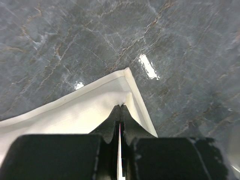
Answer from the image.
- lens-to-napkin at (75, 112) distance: 8.2in
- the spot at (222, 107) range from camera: 8.9in
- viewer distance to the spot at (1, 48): 7.4in
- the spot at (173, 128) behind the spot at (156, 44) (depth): 1.4in
